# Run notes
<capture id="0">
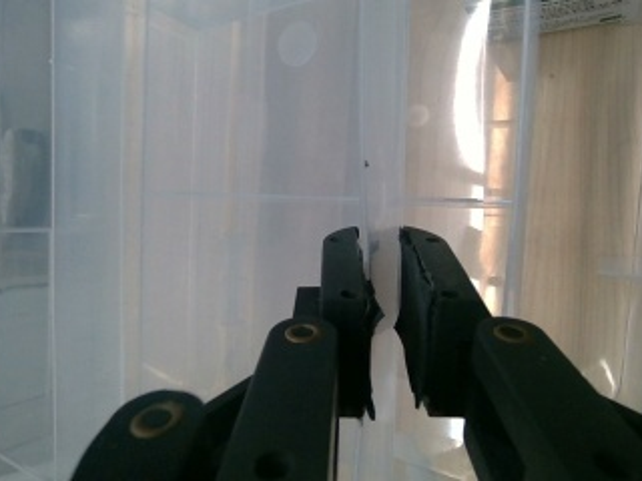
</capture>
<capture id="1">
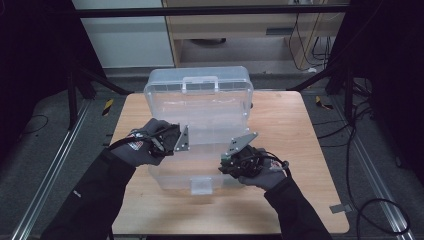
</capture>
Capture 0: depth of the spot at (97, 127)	23.8 cm
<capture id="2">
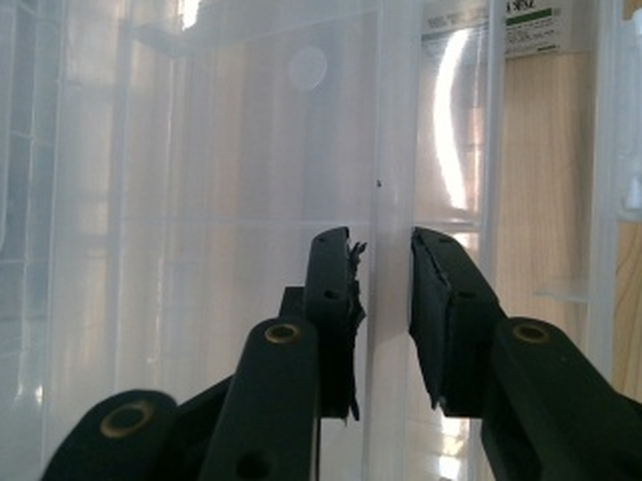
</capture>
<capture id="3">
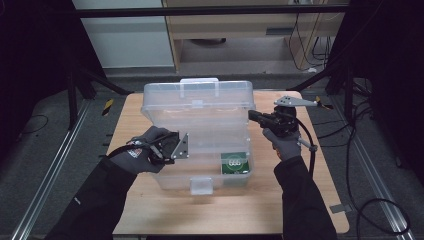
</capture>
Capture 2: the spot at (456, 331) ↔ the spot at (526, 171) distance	19.2 cm
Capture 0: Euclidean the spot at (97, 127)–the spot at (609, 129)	27.2 cm
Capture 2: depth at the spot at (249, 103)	18.7 cm
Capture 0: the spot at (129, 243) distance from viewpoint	23.4 cm
